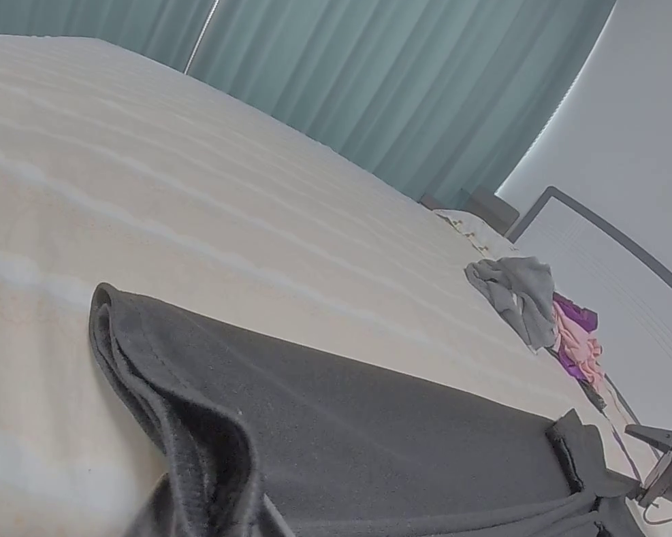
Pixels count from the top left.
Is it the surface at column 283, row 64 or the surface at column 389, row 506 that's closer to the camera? the surface at column 389, row 506
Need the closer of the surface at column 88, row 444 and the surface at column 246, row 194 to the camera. the surface at column 88, row 444
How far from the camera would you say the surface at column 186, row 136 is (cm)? 37.8 cm
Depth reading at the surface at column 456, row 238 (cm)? 123.8 cm
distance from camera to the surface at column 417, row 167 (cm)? 186.0 cm
